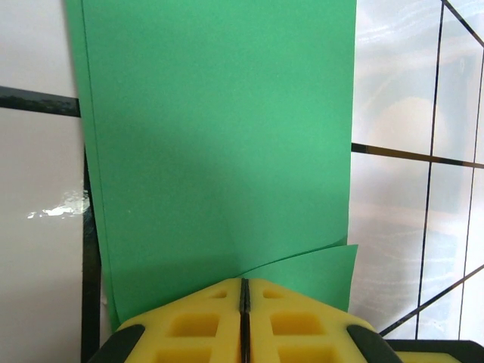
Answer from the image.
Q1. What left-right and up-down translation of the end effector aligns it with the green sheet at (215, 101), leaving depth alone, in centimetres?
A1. 0.8cm to the left; 5.5cm up

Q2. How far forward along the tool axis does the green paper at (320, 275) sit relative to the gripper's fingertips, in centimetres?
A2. roughly 2.2cm

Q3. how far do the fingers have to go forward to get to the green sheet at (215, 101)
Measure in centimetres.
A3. roughly 1.7cm

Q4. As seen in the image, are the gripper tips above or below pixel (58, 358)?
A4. above

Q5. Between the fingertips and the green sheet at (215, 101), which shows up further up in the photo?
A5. the green sheet at (215, 101)

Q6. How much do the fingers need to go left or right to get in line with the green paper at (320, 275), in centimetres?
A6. 3.0cm to the right

